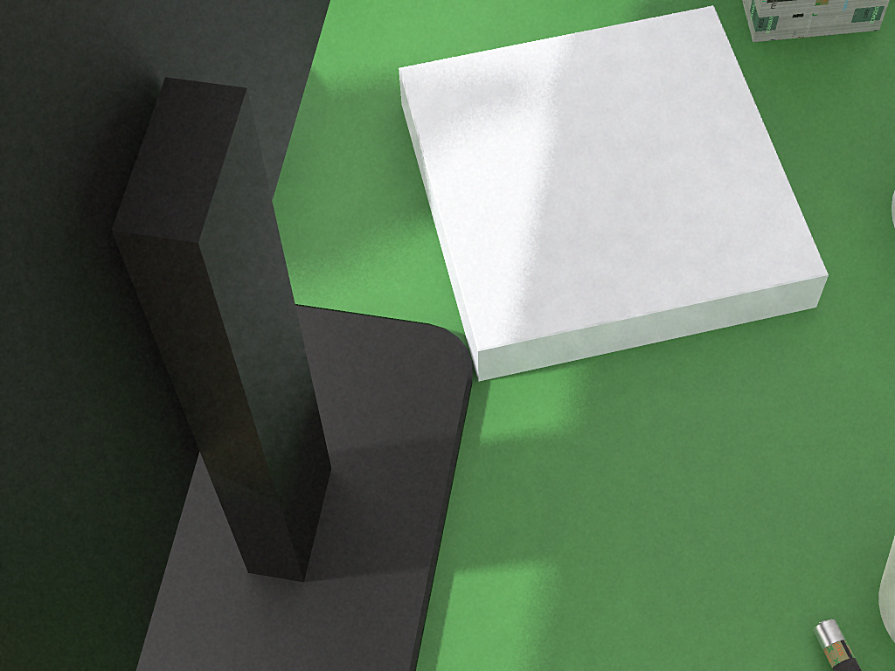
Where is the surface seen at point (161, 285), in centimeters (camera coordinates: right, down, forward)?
(-8.4, -1.5, 43.7)

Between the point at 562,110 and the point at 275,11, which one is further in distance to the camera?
the point at 562,110

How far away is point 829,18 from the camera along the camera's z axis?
2.591 feet

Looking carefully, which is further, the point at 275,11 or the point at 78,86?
the point at 275,11

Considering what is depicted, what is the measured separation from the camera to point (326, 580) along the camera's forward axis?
0.65 m

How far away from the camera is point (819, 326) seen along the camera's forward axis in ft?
2.34

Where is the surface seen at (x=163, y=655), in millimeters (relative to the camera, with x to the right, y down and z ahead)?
(-120, 136, 632)

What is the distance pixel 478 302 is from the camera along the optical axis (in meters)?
0.69

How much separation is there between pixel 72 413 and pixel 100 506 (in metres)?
0.04

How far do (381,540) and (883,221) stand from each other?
11.80 inches

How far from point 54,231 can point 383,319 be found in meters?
0.34

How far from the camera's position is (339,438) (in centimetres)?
68.0

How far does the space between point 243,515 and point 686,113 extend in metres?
0.31

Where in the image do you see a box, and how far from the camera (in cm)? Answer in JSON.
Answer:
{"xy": [606, 192], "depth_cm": 71.8}

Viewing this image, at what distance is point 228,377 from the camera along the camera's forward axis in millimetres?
482

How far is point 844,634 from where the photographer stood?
2.098 feet

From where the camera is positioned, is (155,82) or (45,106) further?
(155,82)

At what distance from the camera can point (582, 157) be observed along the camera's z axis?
2.389ft
